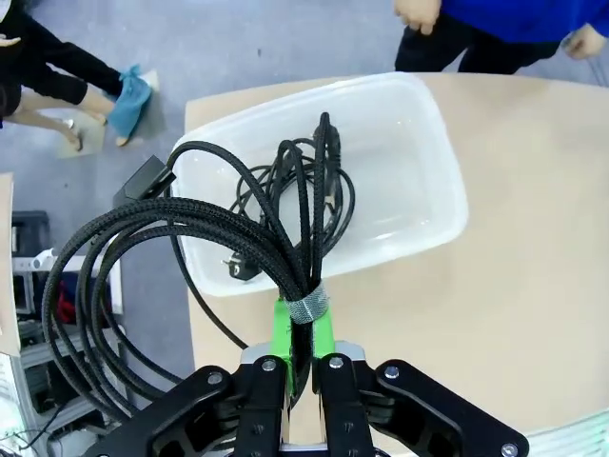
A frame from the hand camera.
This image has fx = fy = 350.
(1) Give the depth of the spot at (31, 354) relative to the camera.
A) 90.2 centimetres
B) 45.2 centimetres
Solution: A
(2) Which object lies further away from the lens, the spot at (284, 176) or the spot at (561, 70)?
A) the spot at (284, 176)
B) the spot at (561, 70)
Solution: B
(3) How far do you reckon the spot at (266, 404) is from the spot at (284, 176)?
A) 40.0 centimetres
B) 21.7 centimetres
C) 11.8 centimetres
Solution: A
